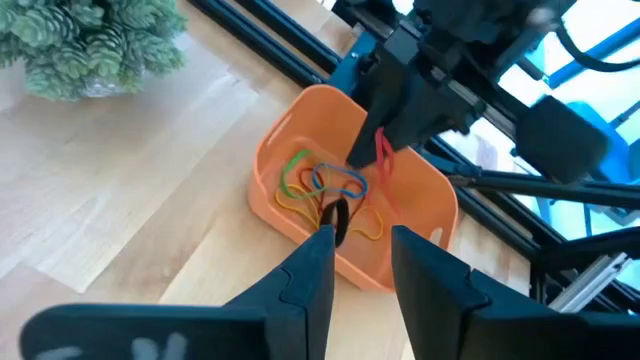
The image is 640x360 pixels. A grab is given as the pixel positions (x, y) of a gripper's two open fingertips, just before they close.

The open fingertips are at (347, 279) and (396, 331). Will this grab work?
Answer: No

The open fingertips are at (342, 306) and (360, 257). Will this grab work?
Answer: Yes

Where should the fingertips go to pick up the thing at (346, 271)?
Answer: [[342, 296], [354, 261]]

